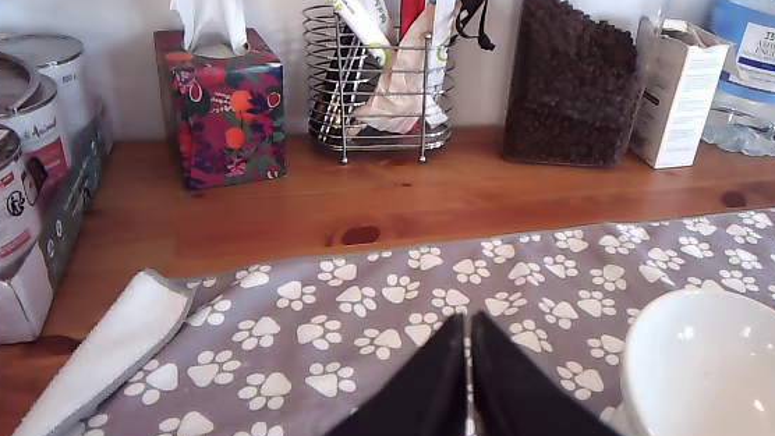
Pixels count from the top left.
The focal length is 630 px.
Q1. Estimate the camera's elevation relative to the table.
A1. ~32.0 centimeters

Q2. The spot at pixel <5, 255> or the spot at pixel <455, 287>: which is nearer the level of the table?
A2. The spot at pixel <455, 287>

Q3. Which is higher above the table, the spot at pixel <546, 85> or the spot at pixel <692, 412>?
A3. The spot at pixel <546, 85>

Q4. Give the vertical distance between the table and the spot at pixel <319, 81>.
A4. ~7.9 centimeters

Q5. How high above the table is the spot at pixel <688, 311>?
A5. ~8.6 centimeters

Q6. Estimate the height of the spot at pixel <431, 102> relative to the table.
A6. ~6.5 centimeters

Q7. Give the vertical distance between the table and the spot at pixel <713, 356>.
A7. ~6.1 centimeters

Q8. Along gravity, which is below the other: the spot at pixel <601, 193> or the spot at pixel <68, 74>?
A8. The spot at pixel <601, 193>

